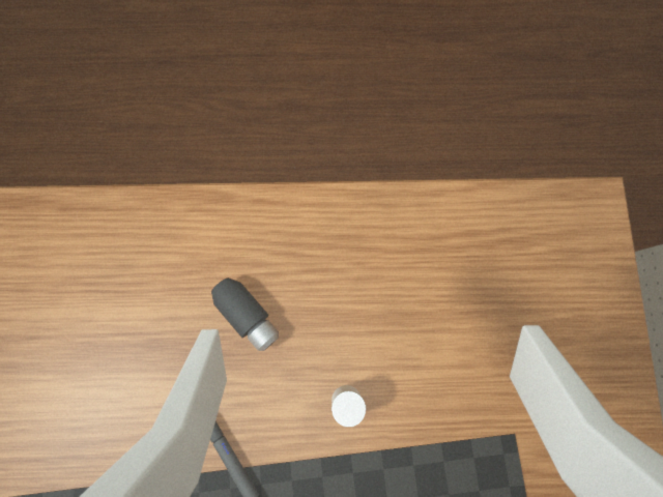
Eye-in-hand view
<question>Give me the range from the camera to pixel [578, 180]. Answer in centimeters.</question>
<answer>27.9 cm.</answer>
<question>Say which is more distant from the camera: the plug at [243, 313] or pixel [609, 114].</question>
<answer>Pixel [609, 114].</answer>
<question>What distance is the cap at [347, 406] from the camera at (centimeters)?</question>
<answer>22.2 cm.</answer>
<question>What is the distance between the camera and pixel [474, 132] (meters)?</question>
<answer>1.241 m.</answer>
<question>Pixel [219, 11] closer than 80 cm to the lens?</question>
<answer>Nope.</answer>
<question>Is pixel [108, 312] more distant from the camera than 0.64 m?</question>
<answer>Nope.</answer>
